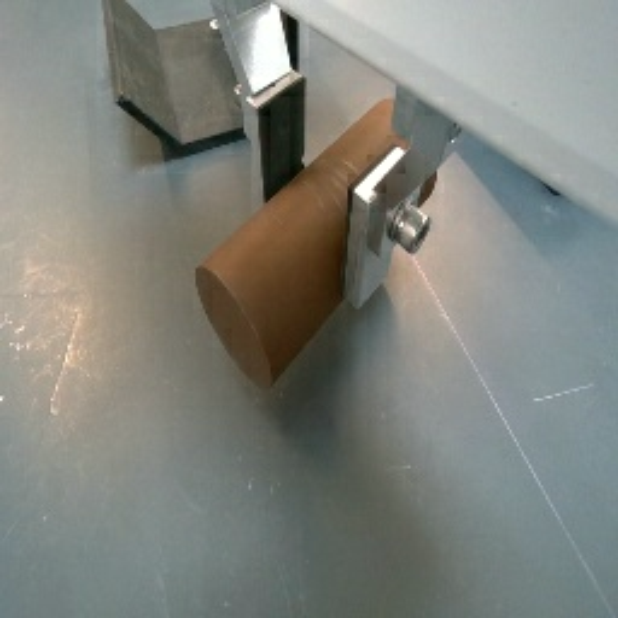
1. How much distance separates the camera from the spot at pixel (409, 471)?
0.148 m
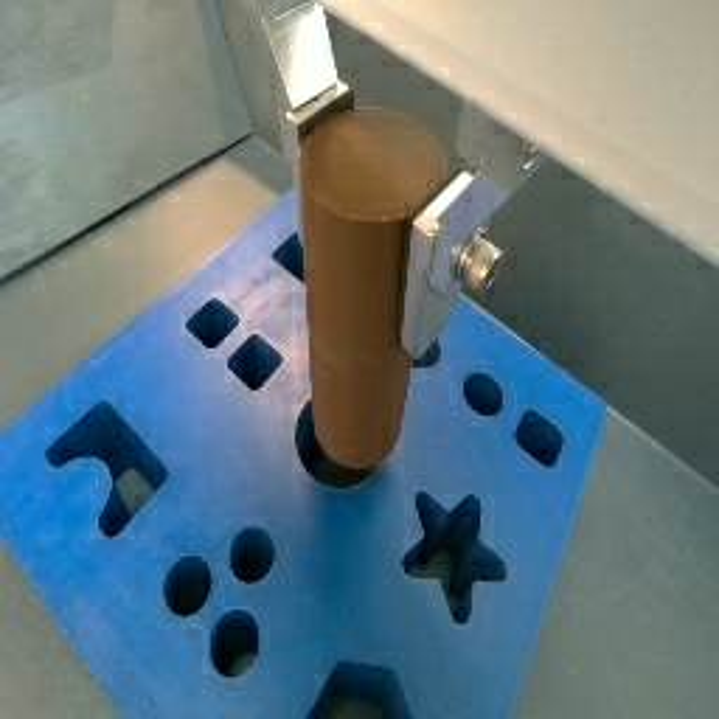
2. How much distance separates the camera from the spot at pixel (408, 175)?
0.113 m
